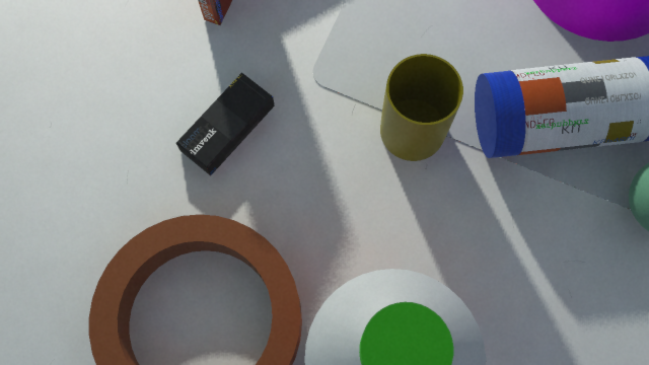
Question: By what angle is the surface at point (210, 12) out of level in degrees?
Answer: 90

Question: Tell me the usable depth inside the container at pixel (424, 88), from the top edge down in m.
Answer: 0.054

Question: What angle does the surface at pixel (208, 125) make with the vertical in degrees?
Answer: 90

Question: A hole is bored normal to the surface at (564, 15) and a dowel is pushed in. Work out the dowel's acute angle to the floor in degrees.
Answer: 0

